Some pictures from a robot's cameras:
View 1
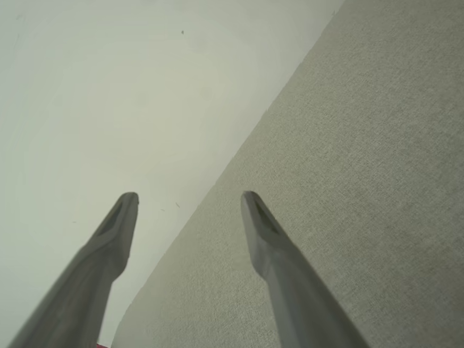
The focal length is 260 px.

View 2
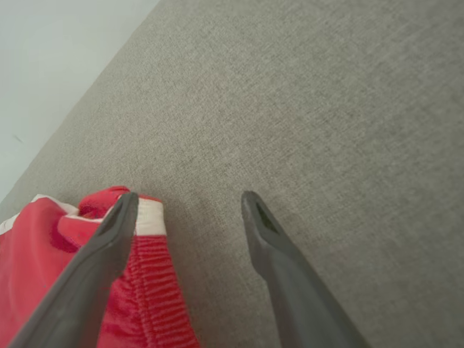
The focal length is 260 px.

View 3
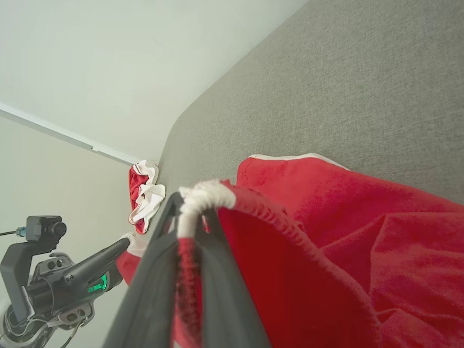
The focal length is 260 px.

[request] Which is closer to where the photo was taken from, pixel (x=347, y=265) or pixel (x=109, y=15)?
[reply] pixel (x=347, y=265)
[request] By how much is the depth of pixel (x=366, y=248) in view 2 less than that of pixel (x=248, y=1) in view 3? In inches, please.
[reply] 17.4
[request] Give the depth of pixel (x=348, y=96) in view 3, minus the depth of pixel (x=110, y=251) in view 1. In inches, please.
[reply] 6.5
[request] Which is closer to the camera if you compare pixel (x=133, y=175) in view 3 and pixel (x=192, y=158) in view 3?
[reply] pixel (x=192, y=158) in view 3
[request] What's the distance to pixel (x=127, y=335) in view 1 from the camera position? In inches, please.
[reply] 21.8
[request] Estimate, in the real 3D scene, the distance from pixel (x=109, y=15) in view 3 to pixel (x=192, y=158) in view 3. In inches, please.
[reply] 16.0
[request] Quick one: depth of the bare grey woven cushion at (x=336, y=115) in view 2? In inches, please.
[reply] 4.6
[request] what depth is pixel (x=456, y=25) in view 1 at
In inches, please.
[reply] 8.4
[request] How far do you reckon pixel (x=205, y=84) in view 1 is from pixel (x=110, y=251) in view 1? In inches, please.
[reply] 20.7
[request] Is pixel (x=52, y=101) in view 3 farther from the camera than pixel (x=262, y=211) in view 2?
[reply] Yes.
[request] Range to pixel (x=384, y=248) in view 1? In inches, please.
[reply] 7.2
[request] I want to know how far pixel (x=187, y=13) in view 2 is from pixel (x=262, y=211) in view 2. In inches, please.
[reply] 7.6
